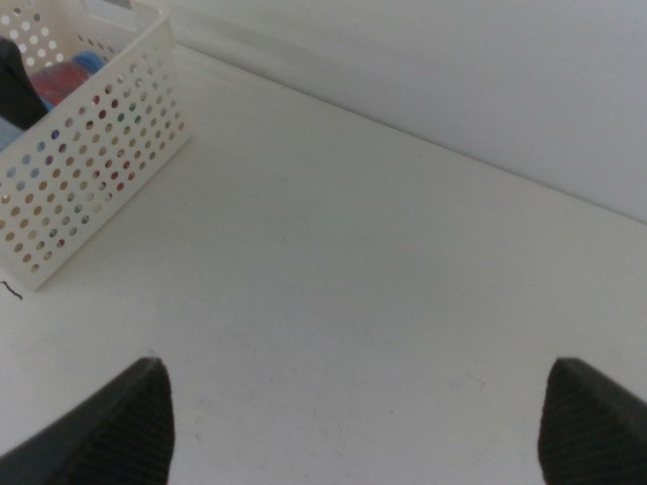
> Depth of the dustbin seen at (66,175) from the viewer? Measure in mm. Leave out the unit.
519
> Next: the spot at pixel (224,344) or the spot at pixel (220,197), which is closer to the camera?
spot at pixel (224,344)
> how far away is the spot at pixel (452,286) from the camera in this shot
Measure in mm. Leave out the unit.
530
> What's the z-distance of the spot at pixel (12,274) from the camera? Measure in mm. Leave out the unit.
519
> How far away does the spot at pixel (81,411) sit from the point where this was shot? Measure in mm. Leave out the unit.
94
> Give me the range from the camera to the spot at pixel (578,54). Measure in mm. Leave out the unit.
472
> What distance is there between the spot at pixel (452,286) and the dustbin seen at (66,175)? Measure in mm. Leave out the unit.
343
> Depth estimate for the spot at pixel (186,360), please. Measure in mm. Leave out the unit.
505
